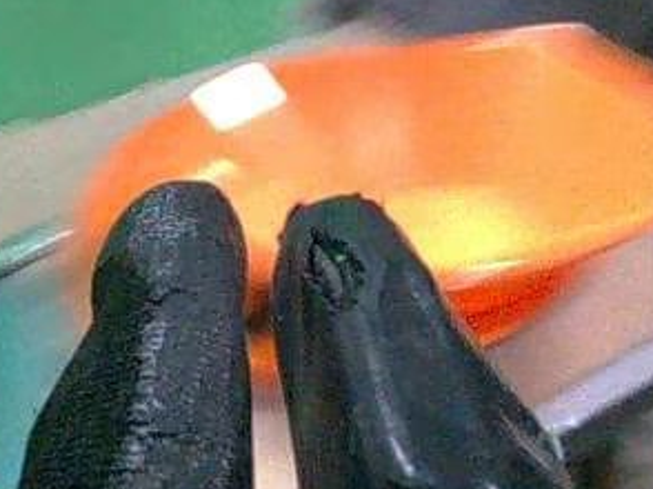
The surface at (63, 63) nearer to the lens than the orange bowl seen at (449, 154)?
(1) Yes (2) No
Answer: (2)
Report the depth value at the surface at (183, 307).
(1) 4 centimeters (2) 26 centimeters (3) 7 centimeters (4) 14 centimeters
Answer: (3)
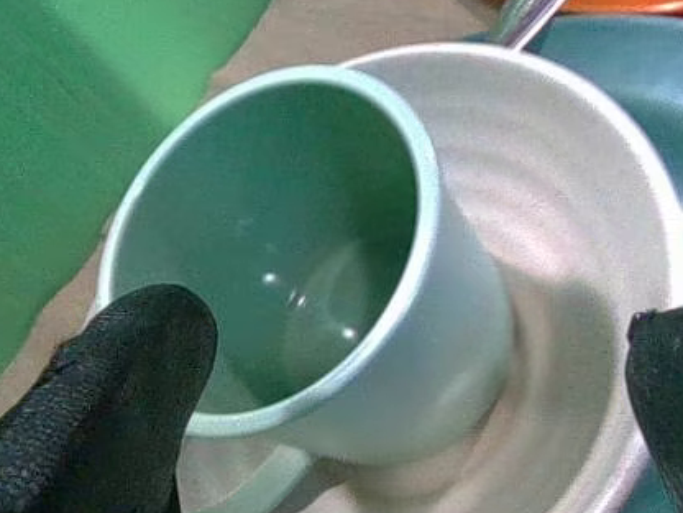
The surface at (432, 331) nearer to the lens than the green cup seen at (309, 270)?
(1) Yes (2) No
Answer: (1)
Report the depth value at the surface at (358, 476).
(1) 43 centimeters (2) 27 centimeters (3) 66 centimeters (4) 18 centimeters
Answer: (4)
